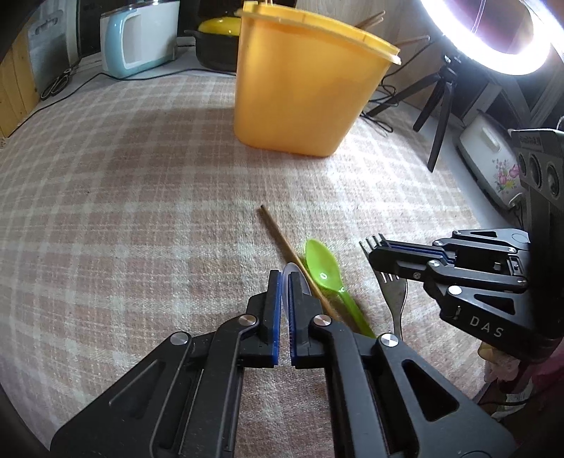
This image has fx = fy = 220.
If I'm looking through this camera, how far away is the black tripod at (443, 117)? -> approximately 24.5 centimetres
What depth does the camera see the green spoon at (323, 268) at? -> approximately 15.5 centimetres
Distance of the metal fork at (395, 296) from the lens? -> approximately 15.6 centimetres
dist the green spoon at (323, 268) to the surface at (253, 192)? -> approximately 8.5 centimetres
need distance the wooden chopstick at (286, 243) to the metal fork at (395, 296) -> approximately 10.3 centimetres
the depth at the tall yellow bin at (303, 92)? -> approximately 15.2 centimetres
